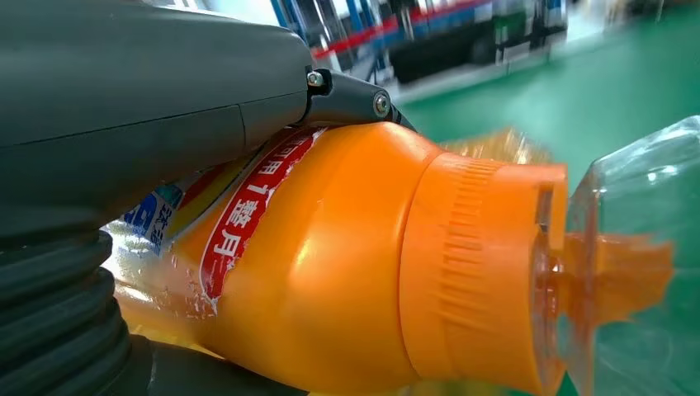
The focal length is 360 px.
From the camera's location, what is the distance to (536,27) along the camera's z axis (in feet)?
2.422

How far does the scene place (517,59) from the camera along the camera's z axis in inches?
29.60

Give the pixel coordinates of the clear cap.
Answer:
[636,248]

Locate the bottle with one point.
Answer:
(330, 264)
